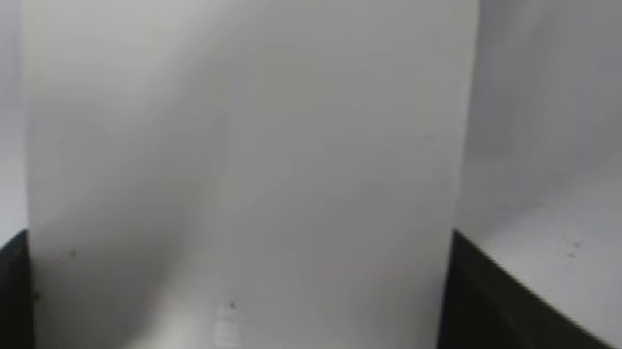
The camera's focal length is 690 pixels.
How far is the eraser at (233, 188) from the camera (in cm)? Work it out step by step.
Physical span ≈ 6.1 cm
Opposite edges: (29, 188), (457, 188)
Span in the image = 457 - 29 = 428 px
Depth = focal length * physical span / span in the image = 690 * 6.1 / 428 = 9.8 cm
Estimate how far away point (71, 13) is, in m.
0.095
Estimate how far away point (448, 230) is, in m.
0.098
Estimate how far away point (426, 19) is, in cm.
9.2
